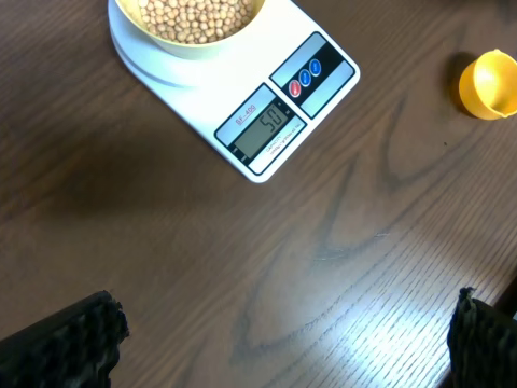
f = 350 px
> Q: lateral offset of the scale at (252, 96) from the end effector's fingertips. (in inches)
Left 1.3 inches
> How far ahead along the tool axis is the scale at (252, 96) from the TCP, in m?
0.250 metres
